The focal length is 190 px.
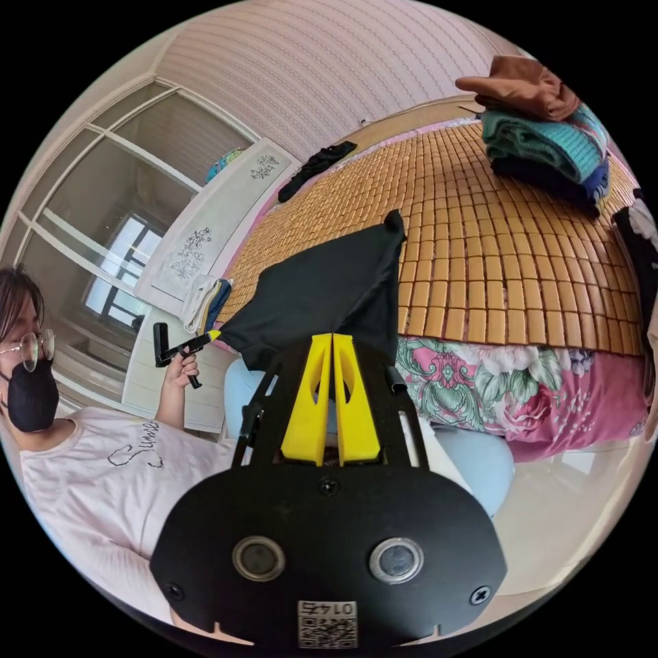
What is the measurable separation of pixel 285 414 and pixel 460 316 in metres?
0.27

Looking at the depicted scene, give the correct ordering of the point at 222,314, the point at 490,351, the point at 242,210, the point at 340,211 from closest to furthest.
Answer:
the point at 490,351 → the point at 340,211 → the point at 222,314 → the point at 242,210

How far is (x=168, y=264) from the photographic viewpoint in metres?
1.12

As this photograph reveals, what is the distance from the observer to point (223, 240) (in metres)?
1.37

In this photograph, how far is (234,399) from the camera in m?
0.62

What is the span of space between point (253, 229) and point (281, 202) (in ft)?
1.09

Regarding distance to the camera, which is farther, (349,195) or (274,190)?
(274,190)

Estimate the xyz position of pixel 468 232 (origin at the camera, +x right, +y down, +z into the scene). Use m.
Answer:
(0.251, -0.183, 0.260)

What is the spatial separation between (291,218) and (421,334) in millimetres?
893

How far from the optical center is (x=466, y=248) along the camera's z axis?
10.16 inches

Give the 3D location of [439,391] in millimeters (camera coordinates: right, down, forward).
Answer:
(151, 76, 230)

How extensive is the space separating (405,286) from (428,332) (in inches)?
3.68

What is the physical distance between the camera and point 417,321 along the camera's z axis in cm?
27.3

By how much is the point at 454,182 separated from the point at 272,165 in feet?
6.72

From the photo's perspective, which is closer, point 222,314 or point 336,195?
point 336,195

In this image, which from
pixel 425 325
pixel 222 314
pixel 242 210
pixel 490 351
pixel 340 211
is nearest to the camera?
pixel 490 351

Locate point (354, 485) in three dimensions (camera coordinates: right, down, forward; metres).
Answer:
(0.007, 0.041, 0.044)

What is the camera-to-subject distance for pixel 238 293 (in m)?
0.89

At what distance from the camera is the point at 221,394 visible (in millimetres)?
1597

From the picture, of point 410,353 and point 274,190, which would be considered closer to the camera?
point 410,353

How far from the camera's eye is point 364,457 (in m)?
0.06

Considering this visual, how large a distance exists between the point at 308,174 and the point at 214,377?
5.962 ft

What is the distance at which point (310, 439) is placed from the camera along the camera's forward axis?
0.202ft
